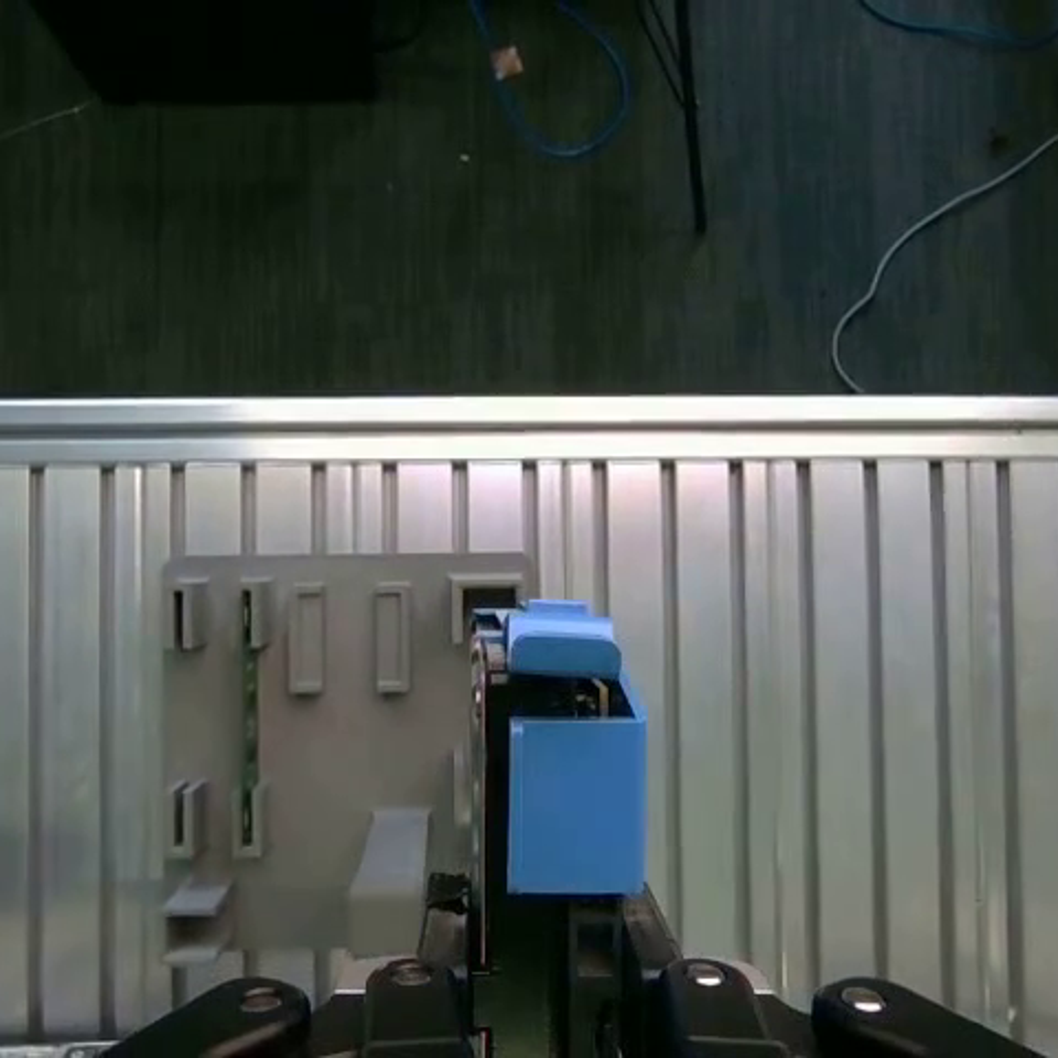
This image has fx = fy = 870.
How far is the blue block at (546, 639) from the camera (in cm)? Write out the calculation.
Physical size ~ 1.6 cm
Endpoints: (505, 639), (613, 639)
Apparent size = 613 - 505 = 108 px
Distance from the camera = focal length * physical size / apparent size = 870 * 1.6 / 108 = 12.9 cm
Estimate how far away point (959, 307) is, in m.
1.359
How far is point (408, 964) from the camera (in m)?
0.112
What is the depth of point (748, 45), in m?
1.358
